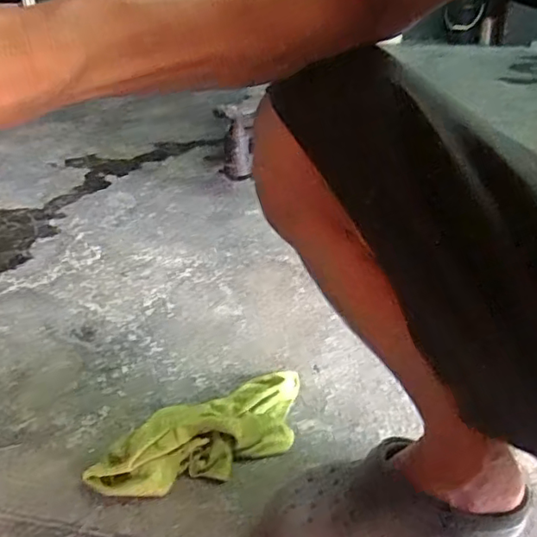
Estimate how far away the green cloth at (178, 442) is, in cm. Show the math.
Edge pixels: (82, 477), (293, 405)
Physical size ~ 26.8 cm
Size in pixels = sqrt((293 - 82)**2 + (477 - 405)**2) = 223 px
Focal length ~ 560 px
Distance from the camera = focal length * physical size / size in pixels = 560 * 26.8 / 223 = 67.3 cm
